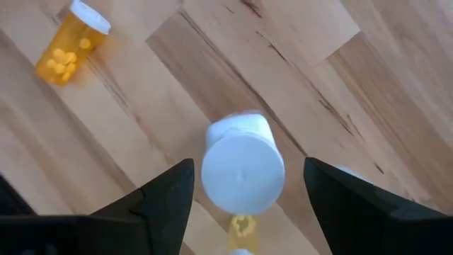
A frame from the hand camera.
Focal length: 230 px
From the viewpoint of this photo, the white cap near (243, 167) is 0.105 metres away.
